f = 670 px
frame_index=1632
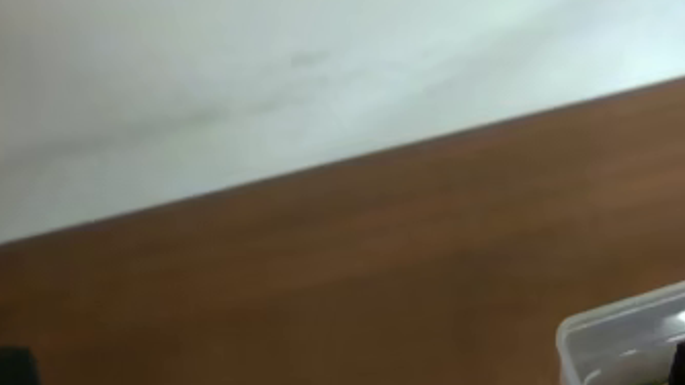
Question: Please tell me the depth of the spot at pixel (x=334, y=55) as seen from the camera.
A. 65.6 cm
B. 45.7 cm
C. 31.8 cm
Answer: A

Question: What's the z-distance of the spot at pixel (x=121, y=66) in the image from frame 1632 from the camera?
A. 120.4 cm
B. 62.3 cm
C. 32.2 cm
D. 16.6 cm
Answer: B

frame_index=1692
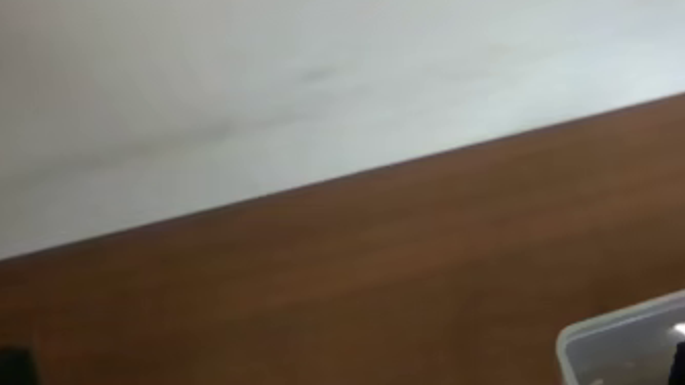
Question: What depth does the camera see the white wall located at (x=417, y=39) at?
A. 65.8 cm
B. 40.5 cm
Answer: A

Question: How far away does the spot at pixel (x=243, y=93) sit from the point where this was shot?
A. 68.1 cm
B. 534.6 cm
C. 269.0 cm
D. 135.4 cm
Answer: A

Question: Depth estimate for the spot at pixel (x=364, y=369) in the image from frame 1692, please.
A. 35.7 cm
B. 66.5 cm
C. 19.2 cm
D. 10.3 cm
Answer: B

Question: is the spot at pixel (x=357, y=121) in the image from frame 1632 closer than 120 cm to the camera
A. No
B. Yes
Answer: B

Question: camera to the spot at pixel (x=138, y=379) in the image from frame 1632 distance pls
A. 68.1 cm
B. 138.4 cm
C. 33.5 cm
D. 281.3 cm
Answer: A

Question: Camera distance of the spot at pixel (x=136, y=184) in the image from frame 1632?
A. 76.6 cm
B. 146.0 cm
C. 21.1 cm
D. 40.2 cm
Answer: A

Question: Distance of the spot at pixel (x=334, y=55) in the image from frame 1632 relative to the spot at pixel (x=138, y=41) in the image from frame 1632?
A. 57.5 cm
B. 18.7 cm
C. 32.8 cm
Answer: B

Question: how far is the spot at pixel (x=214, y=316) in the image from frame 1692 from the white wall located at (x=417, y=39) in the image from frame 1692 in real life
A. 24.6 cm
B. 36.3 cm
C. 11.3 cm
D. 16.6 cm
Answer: B

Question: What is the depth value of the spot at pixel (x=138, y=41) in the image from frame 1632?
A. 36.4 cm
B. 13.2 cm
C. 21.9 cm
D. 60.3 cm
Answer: D

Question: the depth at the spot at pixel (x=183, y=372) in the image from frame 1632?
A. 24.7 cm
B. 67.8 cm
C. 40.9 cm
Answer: B

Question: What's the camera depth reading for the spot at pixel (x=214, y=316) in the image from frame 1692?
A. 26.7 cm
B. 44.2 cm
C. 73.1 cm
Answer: C

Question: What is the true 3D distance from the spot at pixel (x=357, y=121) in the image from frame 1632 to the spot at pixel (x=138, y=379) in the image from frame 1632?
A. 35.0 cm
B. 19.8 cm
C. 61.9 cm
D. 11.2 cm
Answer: A

